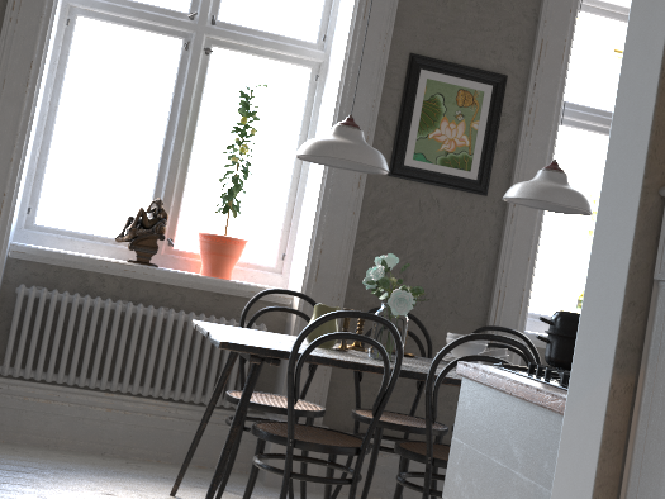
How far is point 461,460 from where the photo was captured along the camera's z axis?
2868mm

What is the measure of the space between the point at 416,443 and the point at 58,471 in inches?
61.9

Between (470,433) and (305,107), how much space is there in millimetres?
3194

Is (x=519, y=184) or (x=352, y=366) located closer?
(x=352, y=366)

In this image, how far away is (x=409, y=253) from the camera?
5.49 metres

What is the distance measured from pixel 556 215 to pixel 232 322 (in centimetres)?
515

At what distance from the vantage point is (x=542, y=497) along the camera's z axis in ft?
7.80

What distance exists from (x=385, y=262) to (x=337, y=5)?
1893mm

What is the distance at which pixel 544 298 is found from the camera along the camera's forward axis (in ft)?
32.4

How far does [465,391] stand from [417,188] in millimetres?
2650

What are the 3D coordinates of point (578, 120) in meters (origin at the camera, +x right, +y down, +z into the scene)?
(1.35, -0.71, 6.08)

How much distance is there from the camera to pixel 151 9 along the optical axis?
558 cm

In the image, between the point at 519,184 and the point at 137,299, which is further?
the point at 137,299

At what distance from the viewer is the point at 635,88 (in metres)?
2.16

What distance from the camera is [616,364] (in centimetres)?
206

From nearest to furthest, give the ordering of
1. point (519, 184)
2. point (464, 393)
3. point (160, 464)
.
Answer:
point (464, 393)
point (519, 184)
point (160, 464)

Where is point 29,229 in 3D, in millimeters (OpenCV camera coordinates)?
(-1454, -98, 5478)

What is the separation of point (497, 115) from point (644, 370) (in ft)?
11.9

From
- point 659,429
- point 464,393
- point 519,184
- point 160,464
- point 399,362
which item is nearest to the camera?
point 659,429

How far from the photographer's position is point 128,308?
531 cm

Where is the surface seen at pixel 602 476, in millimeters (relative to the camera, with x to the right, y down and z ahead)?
(494, 415, 2055)

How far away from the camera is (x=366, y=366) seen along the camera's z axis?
4.07 metres
